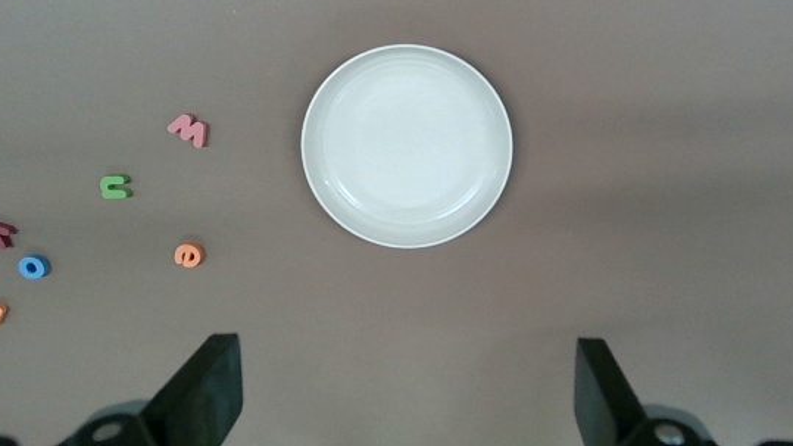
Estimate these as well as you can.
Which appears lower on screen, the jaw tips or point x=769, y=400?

point x=769, y=400

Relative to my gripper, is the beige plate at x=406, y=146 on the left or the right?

left

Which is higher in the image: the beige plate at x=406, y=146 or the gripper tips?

the beige plate at x=406, y=146

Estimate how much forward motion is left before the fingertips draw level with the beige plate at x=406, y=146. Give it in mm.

396 mm

